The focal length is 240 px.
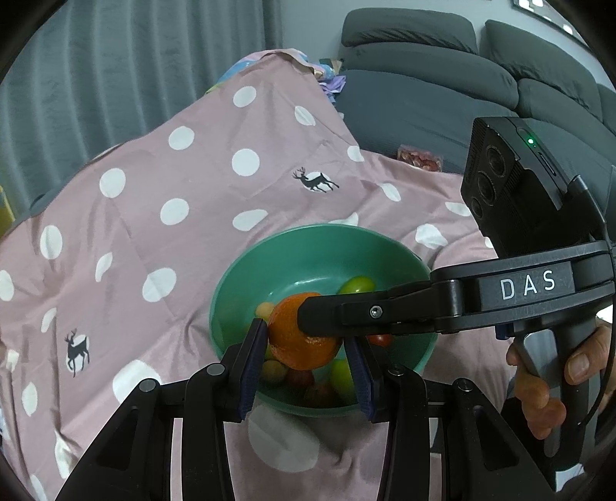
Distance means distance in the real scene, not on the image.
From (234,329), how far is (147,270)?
0.798 ft

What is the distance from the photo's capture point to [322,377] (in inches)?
8.46

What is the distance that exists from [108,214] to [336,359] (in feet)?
1.732

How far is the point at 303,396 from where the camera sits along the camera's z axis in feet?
0.618

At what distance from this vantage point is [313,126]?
1.748 ft

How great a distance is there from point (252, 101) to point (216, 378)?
629mm

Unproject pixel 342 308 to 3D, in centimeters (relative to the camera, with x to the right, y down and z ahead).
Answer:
(1.5, 1.8, 9.3)

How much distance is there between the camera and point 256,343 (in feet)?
0.319

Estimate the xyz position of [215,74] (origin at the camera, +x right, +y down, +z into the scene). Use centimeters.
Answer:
(-42.3, -88.0, 78.5)

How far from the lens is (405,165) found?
544 mm

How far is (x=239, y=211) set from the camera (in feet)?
1.494

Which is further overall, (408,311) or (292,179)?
(292,179)

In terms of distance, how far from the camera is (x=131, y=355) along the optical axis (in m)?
0.233

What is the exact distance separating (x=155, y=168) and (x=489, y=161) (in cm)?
59.0

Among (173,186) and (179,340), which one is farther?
(173,186)

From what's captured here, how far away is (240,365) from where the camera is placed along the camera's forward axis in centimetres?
8.1

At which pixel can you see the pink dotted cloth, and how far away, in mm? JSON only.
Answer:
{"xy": [154, 174], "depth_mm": 437}

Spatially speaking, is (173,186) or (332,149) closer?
(173,186)
